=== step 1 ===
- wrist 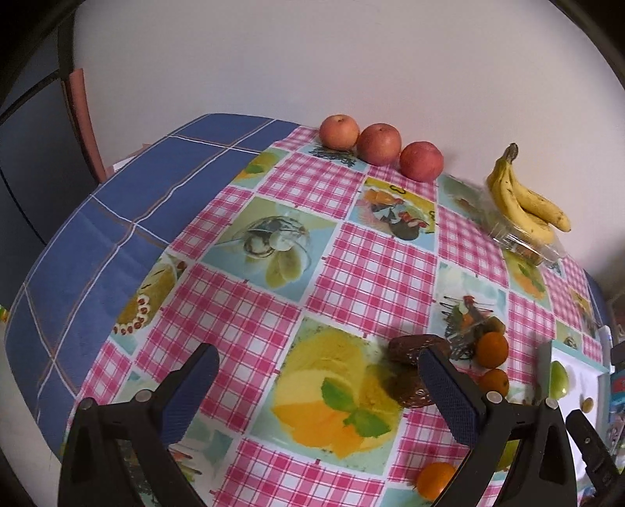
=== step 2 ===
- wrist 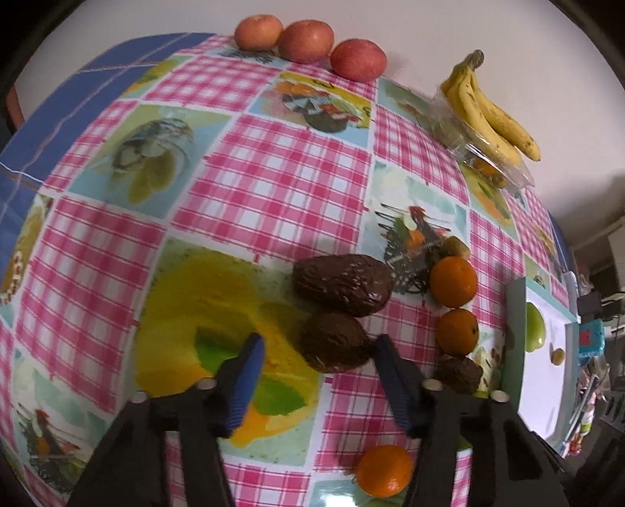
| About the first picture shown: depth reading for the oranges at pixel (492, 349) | 18.4 cm |
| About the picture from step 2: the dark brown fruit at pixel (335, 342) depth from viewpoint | 11.2 cm |
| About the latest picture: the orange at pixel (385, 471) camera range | 9.6 cm |
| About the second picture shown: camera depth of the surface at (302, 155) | 17.6 cm |
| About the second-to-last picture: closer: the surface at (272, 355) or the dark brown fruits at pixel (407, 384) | the dark brown fruits at pixel (407, 384) |
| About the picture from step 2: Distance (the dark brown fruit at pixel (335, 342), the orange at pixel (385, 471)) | 8.5 cm |
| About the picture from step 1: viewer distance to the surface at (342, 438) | 16.0 cm |
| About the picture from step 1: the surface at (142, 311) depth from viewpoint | 19.5 cm |
